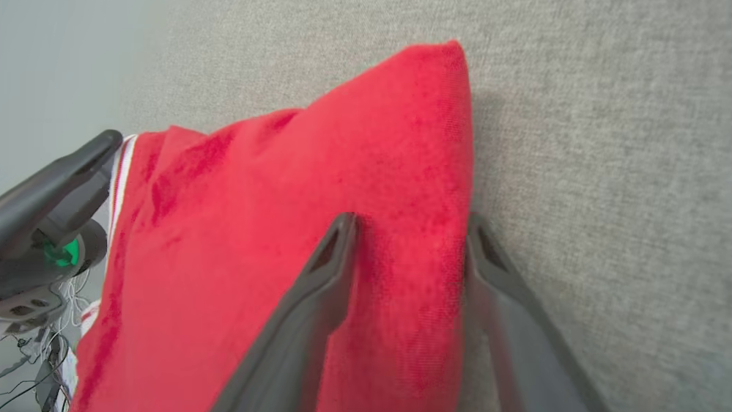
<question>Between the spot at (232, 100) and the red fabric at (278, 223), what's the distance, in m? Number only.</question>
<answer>0.126</answer>
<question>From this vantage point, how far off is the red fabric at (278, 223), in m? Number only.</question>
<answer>0.131</answer>
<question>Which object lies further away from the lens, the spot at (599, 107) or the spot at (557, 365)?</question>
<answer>spot at (599, 107)</answer>
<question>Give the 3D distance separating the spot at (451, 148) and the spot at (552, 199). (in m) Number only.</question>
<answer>0.030</answer>
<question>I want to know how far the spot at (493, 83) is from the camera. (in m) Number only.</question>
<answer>0.110</answer>
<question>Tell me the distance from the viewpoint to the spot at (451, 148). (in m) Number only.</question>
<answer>0.095</answer>
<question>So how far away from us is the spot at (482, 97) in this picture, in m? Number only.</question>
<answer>0.111</answer>
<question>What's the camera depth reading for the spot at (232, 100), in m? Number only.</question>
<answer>0.223</answer>
